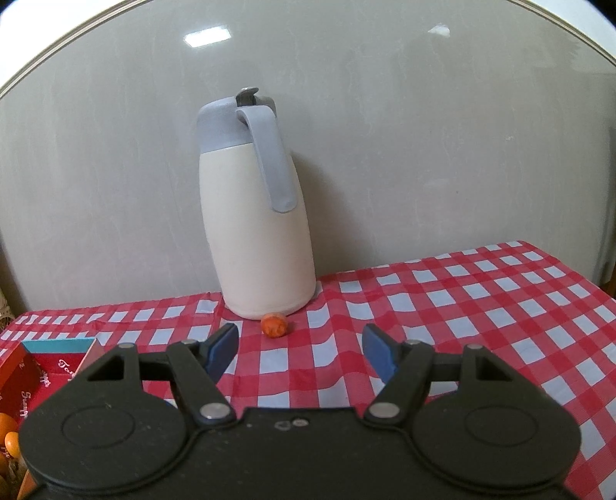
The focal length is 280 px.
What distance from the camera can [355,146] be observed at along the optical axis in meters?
0.410

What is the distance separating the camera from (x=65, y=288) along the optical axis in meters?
0.480

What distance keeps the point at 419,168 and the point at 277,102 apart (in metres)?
0.248

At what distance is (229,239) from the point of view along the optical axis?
31.4 cm

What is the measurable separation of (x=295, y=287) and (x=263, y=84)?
0.300 meters

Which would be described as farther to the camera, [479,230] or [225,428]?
[479,230]

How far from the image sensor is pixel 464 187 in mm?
439

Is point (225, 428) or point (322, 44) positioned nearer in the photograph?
point (225, 428)

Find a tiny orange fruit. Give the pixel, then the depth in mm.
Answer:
(274, 326), 311 mm

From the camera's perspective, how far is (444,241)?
1.559 feet

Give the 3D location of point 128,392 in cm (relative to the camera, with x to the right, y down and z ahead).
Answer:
(-4.3, 3.3, 5.7)

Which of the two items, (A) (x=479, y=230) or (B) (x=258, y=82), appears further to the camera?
(A) (x=479, y=230)

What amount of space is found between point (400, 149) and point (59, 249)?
0.680 metres

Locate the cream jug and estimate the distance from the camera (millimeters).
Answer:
(262, 231), 310 millimeters

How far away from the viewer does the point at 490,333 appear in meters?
0.256

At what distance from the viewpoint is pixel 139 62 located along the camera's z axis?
331mm

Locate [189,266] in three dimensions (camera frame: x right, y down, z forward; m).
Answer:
(-0.192, 0.009, 0.474)

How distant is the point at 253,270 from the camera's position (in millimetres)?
326

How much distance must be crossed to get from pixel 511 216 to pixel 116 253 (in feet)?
2.534
